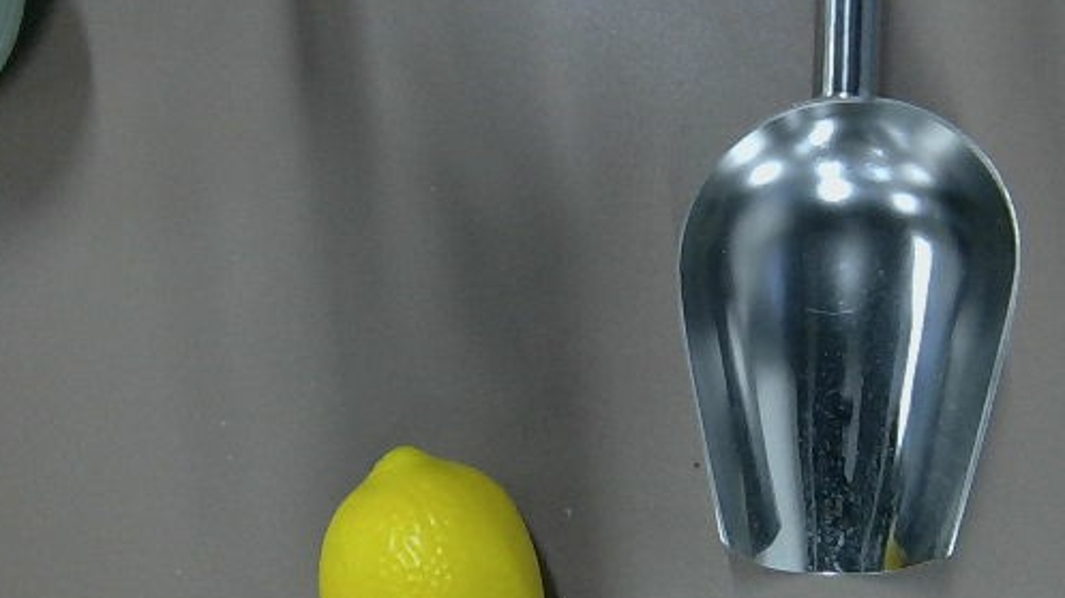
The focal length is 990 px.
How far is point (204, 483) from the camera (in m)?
0.35
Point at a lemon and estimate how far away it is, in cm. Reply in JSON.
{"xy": [433, 596], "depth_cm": 27.5}
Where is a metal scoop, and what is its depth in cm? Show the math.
Position in the image: (847, 264)
Endpoints: (693, 207), (1010, 207)
Size in the image = 1010 - 693 = 317 px
Real size ≈ 8.9 cm
Depth = focal length · real size / size in the image = 990 · 8.9 / 317 = 27.8 cm
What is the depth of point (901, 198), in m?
0.28
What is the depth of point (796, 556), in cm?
31.4
